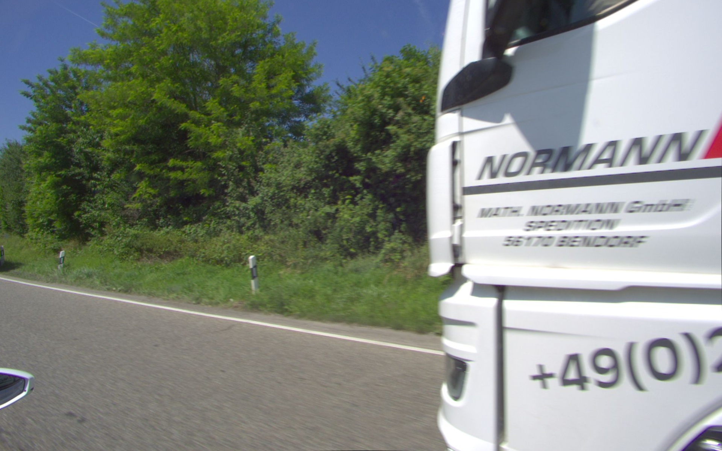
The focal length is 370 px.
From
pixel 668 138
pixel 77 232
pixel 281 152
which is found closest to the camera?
pixel 668 138

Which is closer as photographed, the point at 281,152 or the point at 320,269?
the point at 320,269

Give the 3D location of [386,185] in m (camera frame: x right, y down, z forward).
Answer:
(0.69, -1.23, 10.00)

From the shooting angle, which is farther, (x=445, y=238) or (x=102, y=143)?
(x=102, y=143)

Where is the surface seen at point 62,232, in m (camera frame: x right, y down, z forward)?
(-17.65, 0.01, 21.78)

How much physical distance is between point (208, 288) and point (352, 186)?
4922mm

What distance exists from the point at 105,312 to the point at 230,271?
364 centimetres

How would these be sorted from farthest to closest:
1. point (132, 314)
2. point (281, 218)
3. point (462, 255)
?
point (281, 218)
point (462, 255)
point (132, 314)

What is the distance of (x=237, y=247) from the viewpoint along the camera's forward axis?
39.1ft

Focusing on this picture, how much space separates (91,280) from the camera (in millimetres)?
11546

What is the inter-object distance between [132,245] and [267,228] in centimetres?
680

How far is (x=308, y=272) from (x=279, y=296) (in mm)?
2704

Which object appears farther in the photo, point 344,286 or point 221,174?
point 221,174

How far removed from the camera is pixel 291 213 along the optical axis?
39.7 feet

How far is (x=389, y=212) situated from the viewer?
1033 centimetres

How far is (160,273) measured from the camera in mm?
11954

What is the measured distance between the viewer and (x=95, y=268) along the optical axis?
14.1m

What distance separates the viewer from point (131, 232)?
16.0m

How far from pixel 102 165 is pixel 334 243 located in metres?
15.2

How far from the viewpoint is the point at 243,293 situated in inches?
309

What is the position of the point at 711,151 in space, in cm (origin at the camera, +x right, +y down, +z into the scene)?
(95, -21, 100)

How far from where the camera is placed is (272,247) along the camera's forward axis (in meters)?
10.5

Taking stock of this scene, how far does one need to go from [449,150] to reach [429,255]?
8.01 ft
